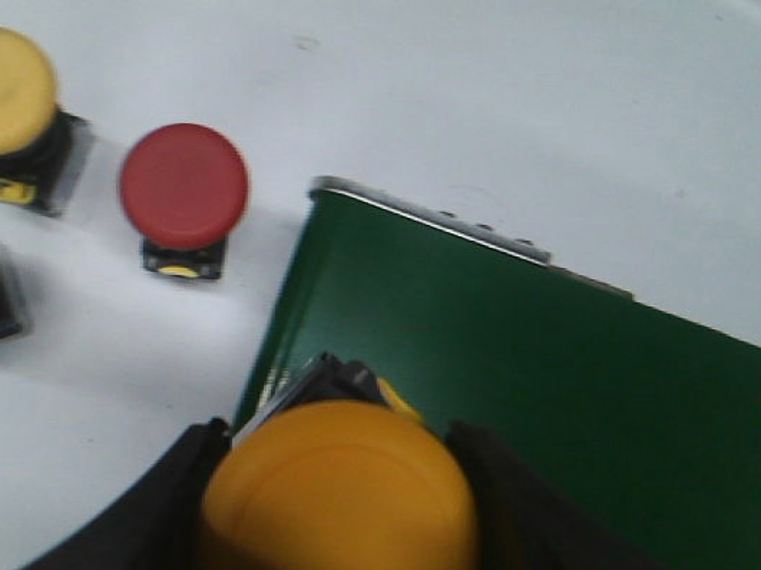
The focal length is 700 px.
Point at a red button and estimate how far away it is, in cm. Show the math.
Location: (182, 175)
Opposite edges: (119, 186), (247, 186)
Size in pixels = 247 - 119 = 128 px
Real size ≈ 3.7 cm
Distance from the camera = focal length · real size / size in pixels = 700 · 3.7 / 128 = 20.2 cm
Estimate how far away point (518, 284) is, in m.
0.228
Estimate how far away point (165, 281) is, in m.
0.278
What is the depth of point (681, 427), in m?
0.231
